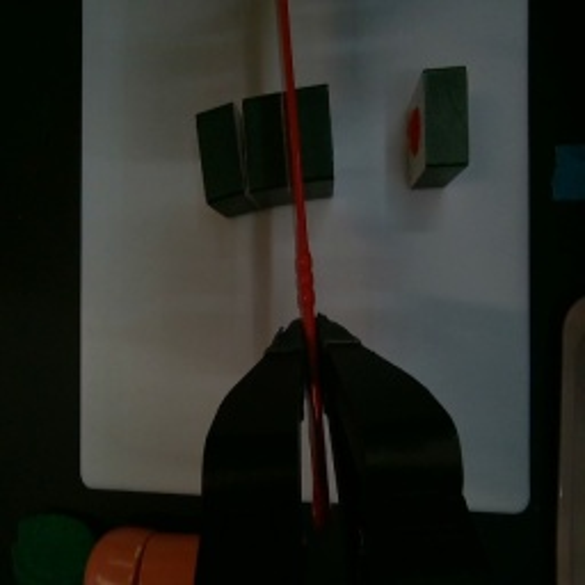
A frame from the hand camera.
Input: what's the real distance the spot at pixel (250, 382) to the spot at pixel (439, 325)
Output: Close to 0.150 meters.
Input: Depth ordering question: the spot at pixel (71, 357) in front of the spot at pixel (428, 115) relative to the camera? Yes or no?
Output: No
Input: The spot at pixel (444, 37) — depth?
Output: Looks like 0.211 meters.
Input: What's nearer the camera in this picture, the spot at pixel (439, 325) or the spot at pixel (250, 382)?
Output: The spot at pixel (250, 382) sits closer.
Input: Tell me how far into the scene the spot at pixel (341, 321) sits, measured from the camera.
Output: Somewhere near 0.214 meters.
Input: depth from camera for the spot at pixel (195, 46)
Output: Looks like 0.226 meters.
